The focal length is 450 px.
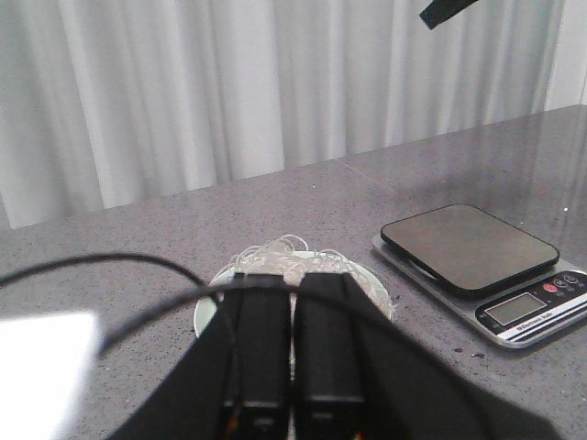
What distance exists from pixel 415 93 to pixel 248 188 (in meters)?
0.410

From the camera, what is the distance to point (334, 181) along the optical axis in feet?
2.468

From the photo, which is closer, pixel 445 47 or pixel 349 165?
pixel 349 165

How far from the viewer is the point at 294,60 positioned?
0.774 m

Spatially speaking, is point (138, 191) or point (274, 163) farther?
point (274, 163)

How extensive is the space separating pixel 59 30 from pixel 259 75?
0.287 m

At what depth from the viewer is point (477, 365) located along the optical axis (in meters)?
0.372

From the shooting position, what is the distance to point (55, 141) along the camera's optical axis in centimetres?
67.4

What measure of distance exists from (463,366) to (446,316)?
60 millimetres

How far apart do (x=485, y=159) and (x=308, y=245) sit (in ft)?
1.358

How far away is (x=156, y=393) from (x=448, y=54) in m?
0.944

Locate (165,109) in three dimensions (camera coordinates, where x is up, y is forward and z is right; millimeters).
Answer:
(142, 710, -203)

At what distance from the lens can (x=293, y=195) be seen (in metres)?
0.704

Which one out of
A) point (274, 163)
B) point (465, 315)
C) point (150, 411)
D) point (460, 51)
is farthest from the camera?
point (460, 51)

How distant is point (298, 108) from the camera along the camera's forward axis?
0.812 metres

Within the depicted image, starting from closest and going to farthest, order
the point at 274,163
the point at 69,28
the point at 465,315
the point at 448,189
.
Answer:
the point at 465,315
the point at 69,28
the point at 448,189
the point at 274,163

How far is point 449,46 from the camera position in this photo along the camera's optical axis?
0.886m

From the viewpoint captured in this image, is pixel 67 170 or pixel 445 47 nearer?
pixel 67 170

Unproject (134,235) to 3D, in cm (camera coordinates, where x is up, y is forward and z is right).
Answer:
(-4.8, 61.8, -21.9)

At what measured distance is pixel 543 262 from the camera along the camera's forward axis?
0.441 meters

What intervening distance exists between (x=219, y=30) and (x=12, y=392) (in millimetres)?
544

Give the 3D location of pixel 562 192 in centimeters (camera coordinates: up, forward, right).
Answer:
(1.1, 65.9, 38.9)

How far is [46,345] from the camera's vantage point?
1.406 feet
